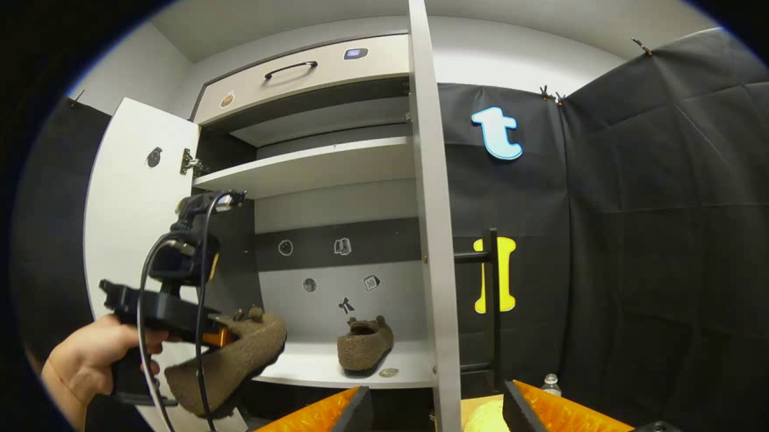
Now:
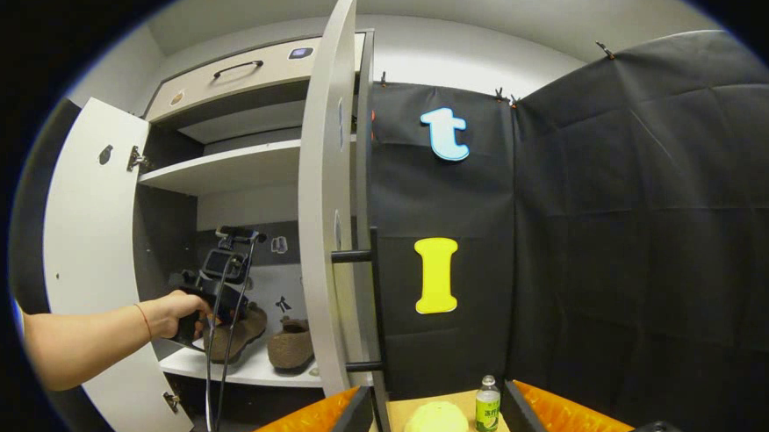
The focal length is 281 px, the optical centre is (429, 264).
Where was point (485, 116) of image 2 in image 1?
[534, 114]
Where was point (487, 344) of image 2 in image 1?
[544, 343]
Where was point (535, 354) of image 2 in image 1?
[590, 352]
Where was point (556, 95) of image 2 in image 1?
[601, 92]
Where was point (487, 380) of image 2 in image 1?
[550, 379]
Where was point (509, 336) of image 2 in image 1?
[565, 335]
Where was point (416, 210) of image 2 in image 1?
[473, 209]
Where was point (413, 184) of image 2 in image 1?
[469, 184]
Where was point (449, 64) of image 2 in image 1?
[491, 63]
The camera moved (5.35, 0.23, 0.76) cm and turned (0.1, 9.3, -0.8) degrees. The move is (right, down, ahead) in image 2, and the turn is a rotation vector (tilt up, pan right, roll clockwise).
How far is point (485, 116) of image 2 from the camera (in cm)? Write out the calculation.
Same point in image 1: (534, 114)
Lens distortion: too large to triangulate
Depth ≈ 113.1 cm
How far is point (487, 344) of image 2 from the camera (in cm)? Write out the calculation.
Same point in image 1: (544, 343)
Lens distortion: too large to triangulate
Depth ≈ 117.7 cm
